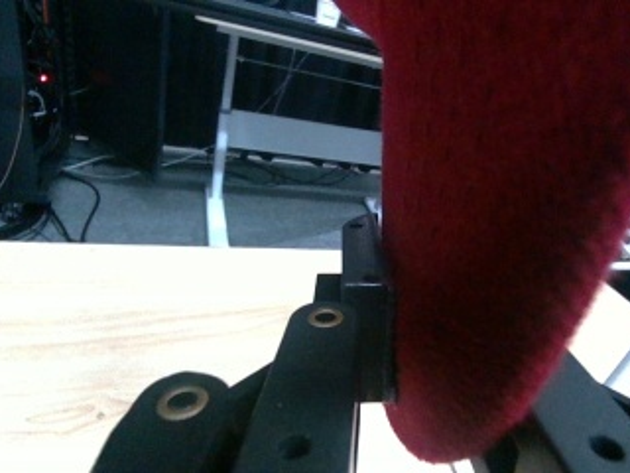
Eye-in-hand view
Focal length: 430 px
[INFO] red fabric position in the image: (534, 198)
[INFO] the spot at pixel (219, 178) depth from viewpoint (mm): 1636
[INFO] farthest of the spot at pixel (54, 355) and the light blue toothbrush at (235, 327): No light blue toothbrush in view
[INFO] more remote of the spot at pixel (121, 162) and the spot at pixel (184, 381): spot at pixel (121, 162)
